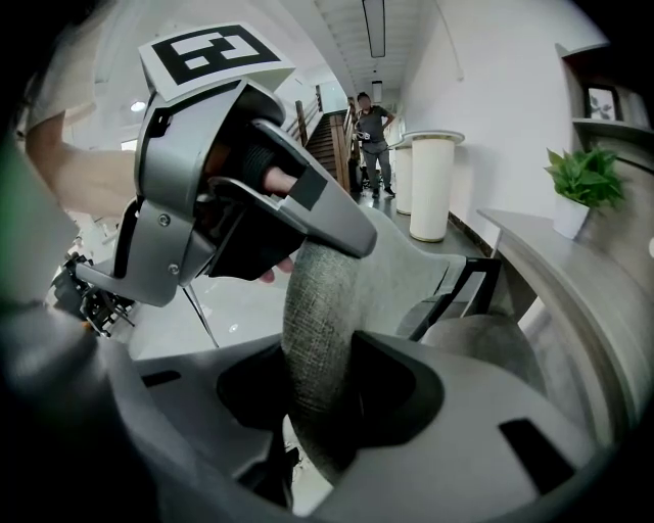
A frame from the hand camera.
Distance of the spot at 455,204 from the lens?
A) 4.0 ft
B) 1.2 ft
C) 2.2 ft
A
Distance of the spot at 458,174 from the lens?
A) 2.2 ft
B) 3.5 ft
C) 9.0 ft
D) 5.6 ft
B
Distance of the spot at 406,125 from the lens?
A) 5.9 ft
B) 9.0 ft
B
Distance of the spot at 374,204 from the lens?
A) 7.3 ft
B) 4.0 ft
A
Distance of the spot at 454,187 from the lens?
A) 2.4 ft
B) 3.9 ft
B
